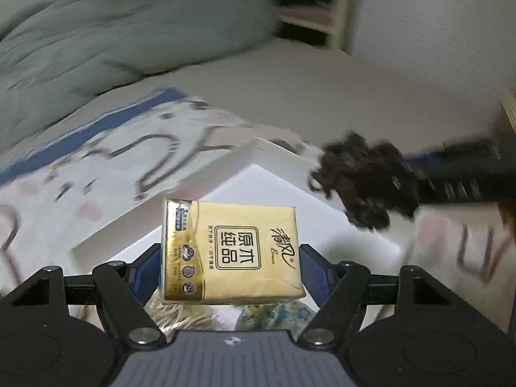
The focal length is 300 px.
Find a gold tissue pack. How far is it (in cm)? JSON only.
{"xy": [224, 253], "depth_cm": 13.2}
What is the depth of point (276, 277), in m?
0.13
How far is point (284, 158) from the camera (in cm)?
42.6
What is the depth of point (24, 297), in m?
0.07
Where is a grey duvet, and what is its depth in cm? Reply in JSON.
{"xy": [46, 60], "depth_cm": 58.4}
